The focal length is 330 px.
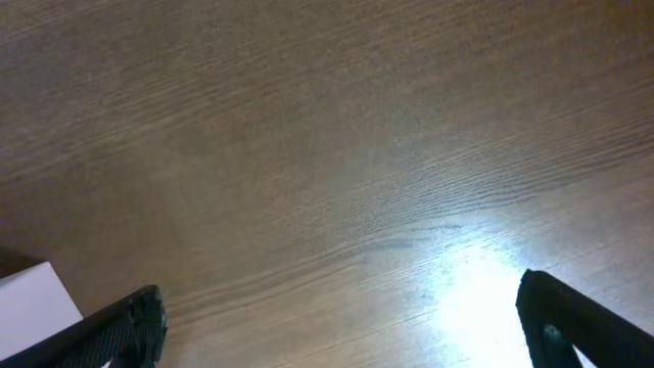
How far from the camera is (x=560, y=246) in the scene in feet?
1.059

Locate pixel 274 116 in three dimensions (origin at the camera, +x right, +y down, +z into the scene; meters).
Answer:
(-0.042, -0.056, 0.278)

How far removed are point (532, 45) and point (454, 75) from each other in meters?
0.074

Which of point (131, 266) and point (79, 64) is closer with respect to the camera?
point (79, 64)

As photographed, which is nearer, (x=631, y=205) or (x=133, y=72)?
(x=133, y=72)

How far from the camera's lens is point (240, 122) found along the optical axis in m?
0.276

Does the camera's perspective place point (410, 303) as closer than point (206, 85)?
No

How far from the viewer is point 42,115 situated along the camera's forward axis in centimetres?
26.3

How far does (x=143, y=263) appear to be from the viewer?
0.292m

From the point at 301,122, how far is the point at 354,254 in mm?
128

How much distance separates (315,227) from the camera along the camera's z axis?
29.9 cm

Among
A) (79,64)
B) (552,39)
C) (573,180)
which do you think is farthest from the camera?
(573,180)

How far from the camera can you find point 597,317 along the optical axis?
6.5 cm

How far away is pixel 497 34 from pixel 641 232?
0.813 ft

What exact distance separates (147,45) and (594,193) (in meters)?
0.420

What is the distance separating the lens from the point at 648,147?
31.1 cm

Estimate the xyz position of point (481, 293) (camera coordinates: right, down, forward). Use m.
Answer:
(0.156, 0.110, 0.325)

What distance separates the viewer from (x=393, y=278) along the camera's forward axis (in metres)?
0.314

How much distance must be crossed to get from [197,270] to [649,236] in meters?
0.440

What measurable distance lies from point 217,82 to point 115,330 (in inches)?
9.09

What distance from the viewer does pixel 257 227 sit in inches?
11.58

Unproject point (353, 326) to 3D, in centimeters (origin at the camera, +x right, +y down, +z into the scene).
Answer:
(2.8, 13.9, 32.0)

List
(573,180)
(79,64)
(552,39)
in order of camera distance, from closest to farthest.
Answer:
(79,64) → (552,39) → (573,180)
